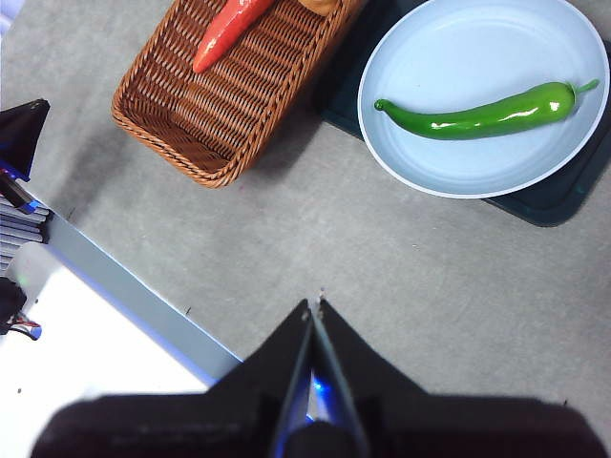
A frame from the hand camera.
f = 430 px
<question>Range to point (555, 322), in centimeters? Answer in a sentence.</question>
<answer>Point (555, 322) has a depth from the camera of 33.1 centimeters.</answer>
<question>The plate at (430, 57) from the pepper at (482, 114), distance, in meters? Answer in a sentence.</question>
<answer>As the crow flies, the plate at (430, 57) to the pepper at (482, 114) is 0.091 meters.</answer>
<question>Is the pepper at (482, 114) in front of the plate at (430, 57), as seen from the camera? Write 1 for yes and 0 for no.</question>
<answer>1</answer>
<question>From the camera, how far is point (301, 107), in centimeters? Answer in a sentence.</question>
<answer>Seen from the camera, point (301, 107) lies at a depth of 45.3 centimeters.</answer>
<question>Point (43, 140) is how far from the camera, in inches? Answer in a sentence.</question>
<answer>The distance between the lens and point (43, 140) is 23.3 inches.</answer>
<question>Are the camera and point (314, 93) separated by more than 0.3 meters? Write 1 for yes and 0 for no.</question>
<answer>1</answer>
